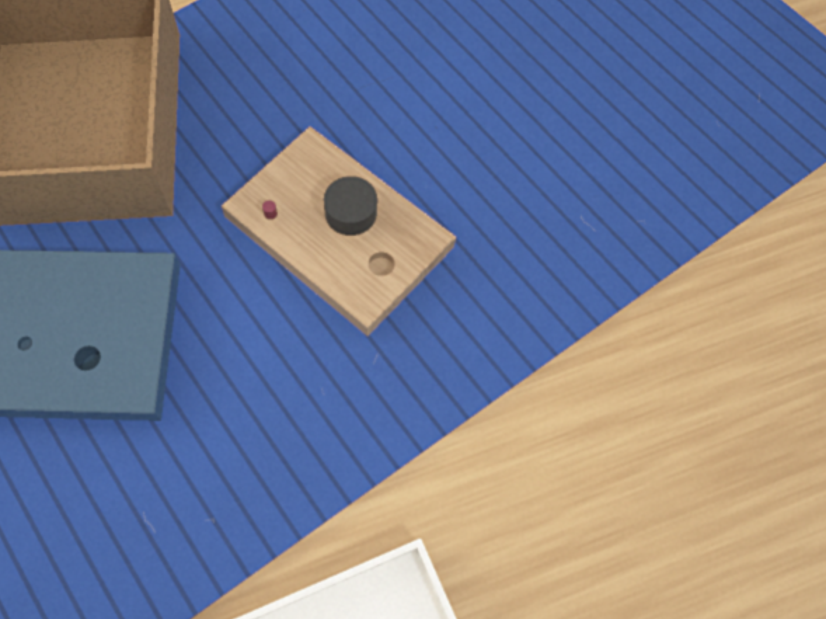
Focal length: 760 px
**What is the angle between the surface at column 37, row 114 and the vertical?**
90°

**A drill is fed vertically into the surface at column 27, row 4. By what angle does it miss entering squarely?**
90°

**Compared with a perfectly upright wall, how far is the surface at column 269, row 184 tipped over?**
90°

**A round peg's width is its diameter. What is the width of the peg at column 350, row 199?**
2.2 centimeters

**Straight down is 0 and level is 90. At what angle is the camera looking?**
24°

